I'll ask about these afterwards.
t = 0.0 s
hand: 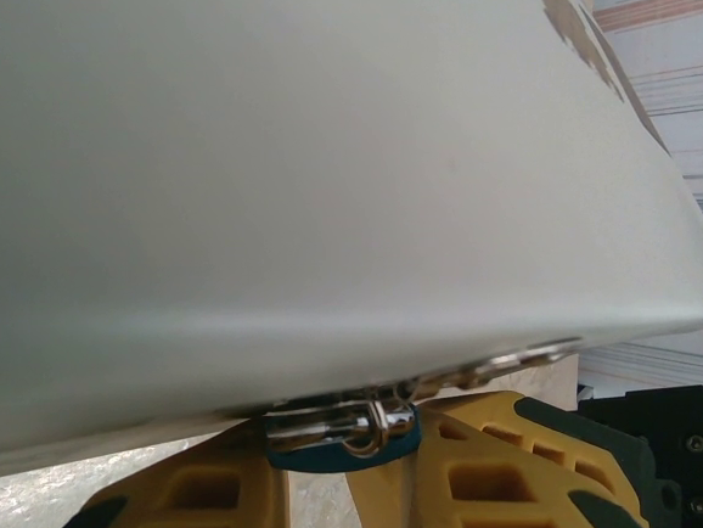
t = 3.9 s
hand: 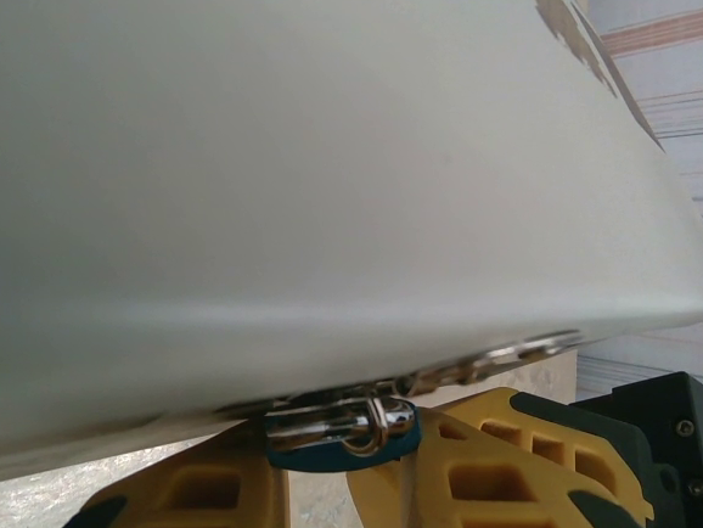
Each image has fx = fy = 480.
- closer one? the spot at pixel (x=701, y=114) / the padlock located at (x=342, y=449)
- the padlock located at (x=342, y=449)
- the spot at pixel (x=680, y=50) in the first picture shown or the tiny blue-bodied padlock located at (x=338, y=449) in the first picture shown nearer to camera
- the tiny blue-bodied padlock located at (x=338, y=449) in the first picture shown
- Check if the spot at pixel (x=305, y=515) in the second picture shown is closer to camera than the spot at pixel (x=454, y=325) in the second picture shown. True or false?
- false
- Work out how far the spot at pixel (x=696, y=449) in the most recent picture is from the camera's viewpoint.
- 12.9 cm
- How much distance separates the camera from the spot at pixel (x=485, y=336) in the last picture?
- 6.7 cm
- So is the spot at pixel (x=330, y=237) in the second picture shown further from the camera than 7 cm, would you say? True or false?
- false
